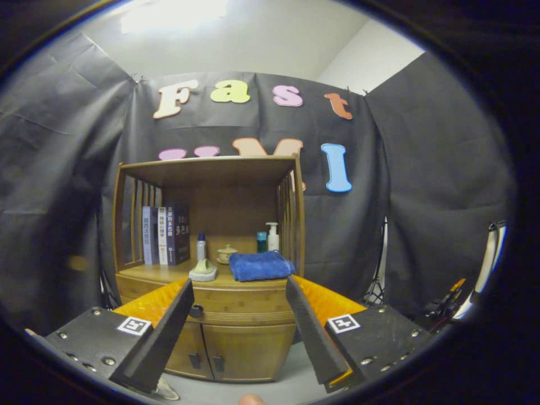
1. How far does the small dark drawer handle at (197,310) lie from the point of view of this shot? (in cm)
33.9 centimetres, roughly.
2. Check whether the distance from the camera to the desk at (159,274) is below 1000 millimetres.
yep
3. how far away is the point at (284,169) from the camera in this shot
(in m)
Approximately 0.582 metres.
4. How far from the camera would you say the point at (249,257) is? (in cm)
Approximately 53.2 centimetres.
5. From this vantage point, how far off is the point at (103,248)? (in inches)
Close to 22.1 inches.
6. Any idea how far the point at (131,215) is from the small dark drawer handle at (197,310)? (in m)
Straight line: 0.413 metres.
